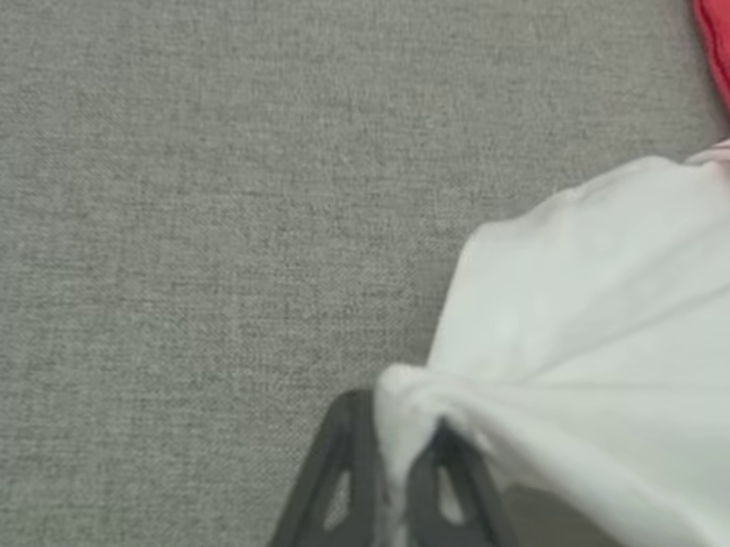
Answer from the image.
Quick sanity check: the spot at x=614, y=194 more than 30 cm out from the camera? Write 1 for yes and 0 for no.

0

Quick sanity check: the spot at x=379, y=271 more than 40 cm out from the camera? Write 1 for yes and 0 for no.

0

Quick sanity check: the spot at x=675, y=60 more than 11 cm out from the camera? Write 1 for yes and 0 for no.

1

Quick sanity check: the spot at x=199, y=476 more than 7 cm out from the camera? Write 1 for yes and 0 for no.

1

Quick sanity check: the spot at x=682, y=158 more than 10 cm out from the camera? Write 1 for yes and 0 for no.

1

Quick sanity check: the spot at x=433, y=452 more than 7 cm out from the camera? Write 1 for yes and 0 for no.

1

